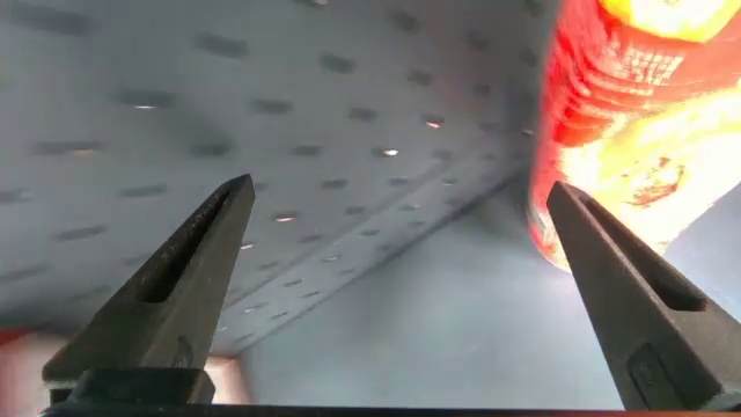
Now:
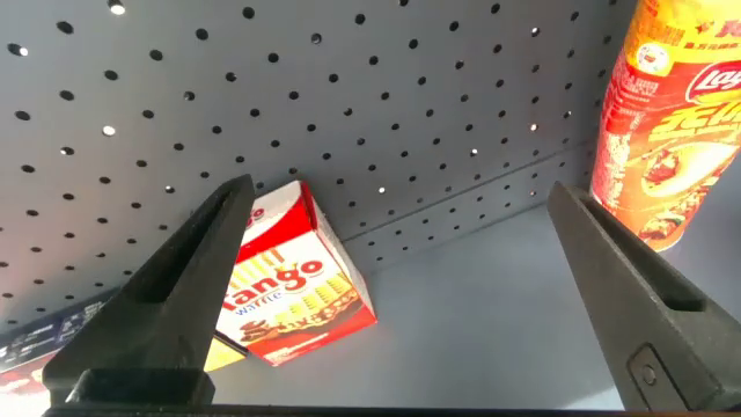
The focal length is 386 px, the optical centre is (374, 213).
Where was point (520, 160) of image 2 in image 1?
[422, 169]
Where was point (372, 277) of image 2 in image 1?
[244, 360]
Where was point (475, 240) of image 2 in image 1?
[382, 280]
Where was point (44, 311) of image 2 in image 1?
out of view
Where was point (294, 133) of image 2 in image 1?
out of view
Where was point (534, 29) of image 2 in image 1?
out of view
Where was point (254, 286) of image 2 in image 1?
out of view
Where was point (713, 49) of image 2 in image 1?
out of view
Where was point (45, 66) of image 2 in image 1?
out of view
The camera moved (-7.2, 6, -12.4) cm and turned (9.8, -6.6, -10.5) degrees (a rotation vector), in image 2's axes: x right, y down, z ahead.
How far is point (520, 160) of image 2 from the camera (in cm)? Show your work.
Same point in image 1: (422, 169)
Lens distortion: small
With the camera's turn undone = (422, 169) rotated by (-9.8, 6.6, 10.5) degrees = (469, 249)
Shift in y = 249 - 160 = 89 px
Pixels from centre = 249 - 213 = 36 px
Depth = (focal length * move down - pixels from centre * move ahead) / shift = (386 * 6 - 36 * (-12.4)) / 89 = (2316 - (-446.4)) / 89 = 2762.4 / 89 = 31.0 cm
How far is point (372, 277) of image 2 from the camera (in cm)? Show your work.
Same point in image 1: (244, 360)
Lens distortion: small
With the camera's turn undone = (244, 360) rotated by (-9.8, 6.6, 10.5) degrees = (252, 410)
Shift in y = 410 - 277 = 133 px
Pixels from centre = 410 - 213 = 197 px
Depth = (focal length * move down - pixels from centre * move ahead) / shift = (386 * 6 - 197 * (-12.4)) / 133 = (2316 - (-2442.8)) / 133 = 4758.8 / 133 = 35.8 cm
